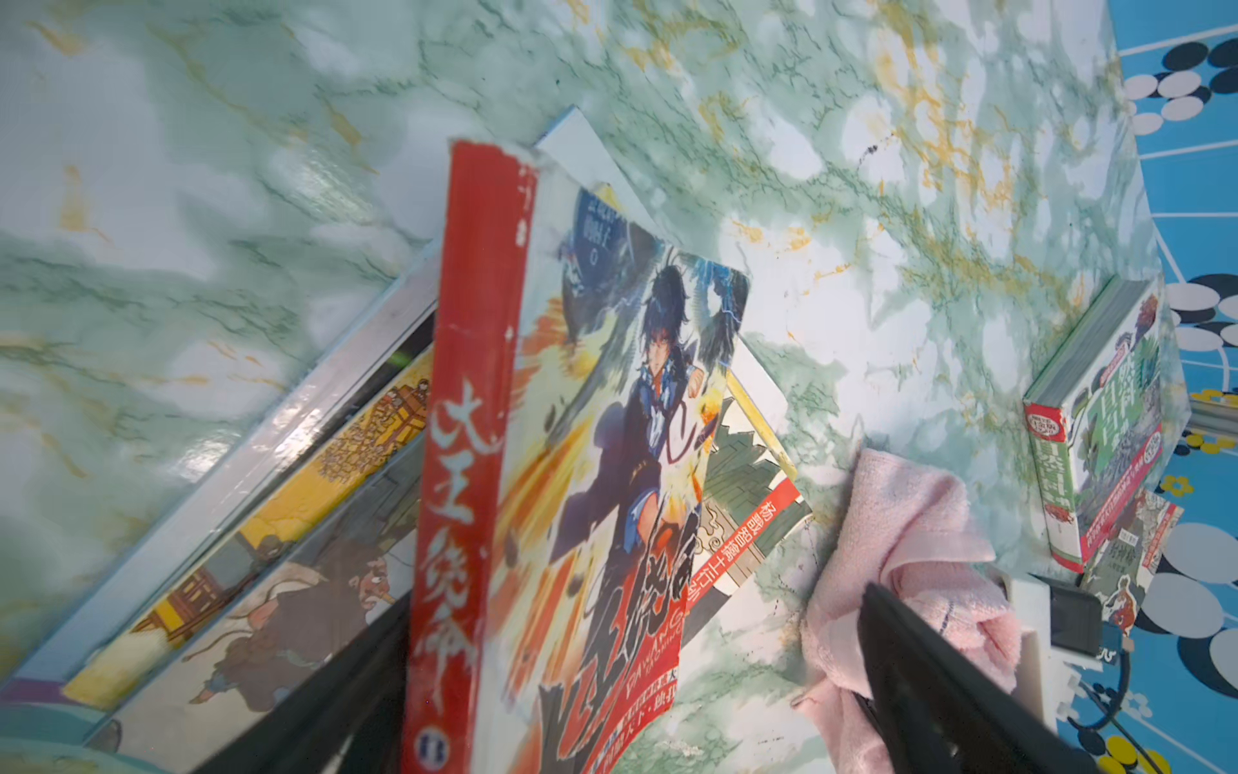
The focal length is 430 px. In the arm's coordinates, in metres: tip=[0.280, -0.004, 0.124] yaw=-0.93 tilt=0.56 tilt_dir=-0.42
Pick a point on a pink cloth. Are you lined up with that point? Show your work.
Pink cloth: at (913, 544)
Going straight down, the gripper lands at: (610, 567)
Error right in the picture: about 0.226 m
Error up in the picture: about -0.090 m, ignoring height (the point only appears above the landing spot because of the viewpoint)
Picture right, in the arm's axes = (cos(yaw), sin(yaw)) = (cos(-0.93), sin(-0.93)) = (0.598, -0.802)
Picture up, in the arm's axes = (-sin(yaw), cos(yaw)) = (0.802, 0.598)
Move = error right * picture right + error up * picture up = 0.226 * (0.598, -0.802) + (-0.090) * (0.802, 0.598) = (0.063, -0.235) m
Goal = tip + move = (0.280, -0.004) + (0.063, -0.235) = (0.343, -0.239) m
Distance to move = sqrt(0.063^2 + (-0.235)^2) = 0.243 m
Lined up (within 0.02 m)? 0.243 >= 0.02, so no
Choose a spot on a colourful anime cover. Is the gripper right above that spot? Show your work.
Colourful anime cover: at (376, 433)
Going straight down, the gripper lands at: (610, 567)
Error right in the picture: about -0.053 m
Error up in the picture: about 0.013 m
Picture right, in the arm's axes = (cos(yaw), sin(yaw)) = (cos(-0.93), sin(-0.93)) = (0.598, -0.802)
Picture up, in the arm's axes = (-sin(yaw), cos(yaw)) = (0.802, 0.598)
Move = error right * picture right + error up * picture up = -0.053 * (0.598, -0.802) + 0.013 * (0.802, 0.598) = (-0.021, 0.050) m
Goal = tip + move = (0.280, -0.004) + (-0.021, 0.050) = (0.259, 0.046) m
Distance to move = sqrt((-0.021)^2 + 0.050^2) = 0.054 m
Lined up (within 0.02 m)? 0.054 >= 0.02, so no
